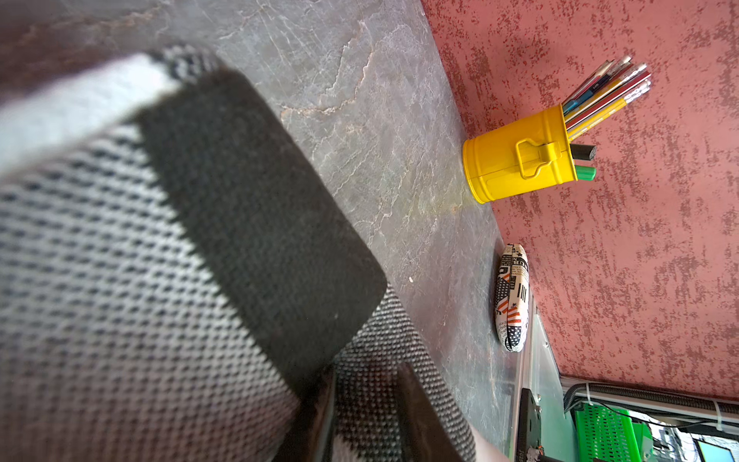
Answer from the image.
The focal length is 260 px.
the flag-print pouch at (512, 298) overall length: 0.15 meters.
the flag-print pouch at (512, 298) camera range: 0.34 meters.
